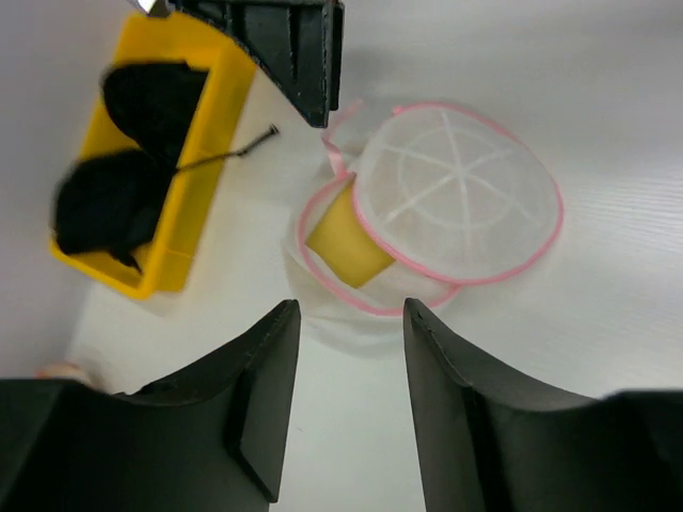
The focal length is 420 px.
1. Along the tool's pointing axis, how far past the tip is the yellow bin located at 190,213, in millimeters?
Close to 276 mm.
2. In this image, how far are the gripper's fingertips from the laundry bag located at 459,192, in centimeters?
The fingertips are 19.4 cm from the laundry bag located at 459,192.
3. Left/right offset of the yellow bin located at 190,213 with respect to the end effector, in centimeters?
Roughly 19.0 cm to the left for the yellow bin located at 190,213.
